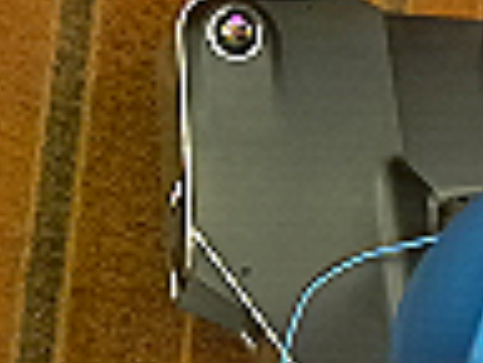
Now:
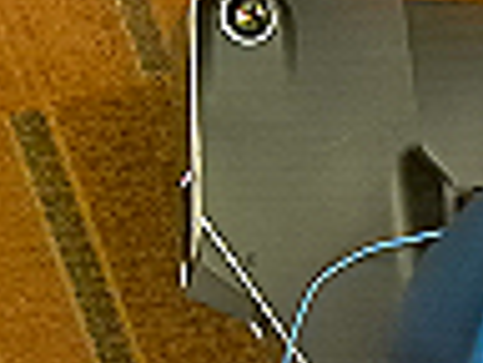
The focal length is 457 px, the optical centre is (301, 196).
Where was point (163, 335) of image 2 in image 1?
[105, 225]
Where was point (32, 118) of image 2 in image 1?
out of view
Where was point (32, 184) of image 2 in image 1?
[55, 34]
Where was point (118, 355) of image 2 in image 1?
[54, 223]
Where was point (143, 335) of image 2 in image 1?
[86, 216]
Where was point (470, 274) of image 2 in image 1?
on the gripper
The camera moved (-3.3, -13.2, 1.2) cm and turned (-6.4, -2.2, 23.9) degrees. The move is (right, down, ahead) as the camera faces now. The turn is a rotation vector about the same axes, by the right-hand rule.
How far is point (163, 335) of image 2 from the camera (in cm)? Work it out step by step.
Match in image 1: (105, 225)
Lens distortion: small
Corrected for the turn = (105, 225) rotated by (6.4, 2.2, -23.9) degrees = (144, 247)
Shift in y = 247 − 335 = -88 px
Pixels from centre = 247 − 196 = 51 px
Depth = (focal length × move down − pixels from centre × move ahead) / shift = (457 × (-13.2) − 51 × 1.2) / (-88) = (-6032.4 − 61.2) / (-88) = -6093.6 / (-88) = 69.2 cm
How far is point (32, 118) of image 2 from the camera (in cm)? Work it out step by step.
Match in image 1: out of view, so can't triangulate
Depth by eye ≈ 66.5 cm
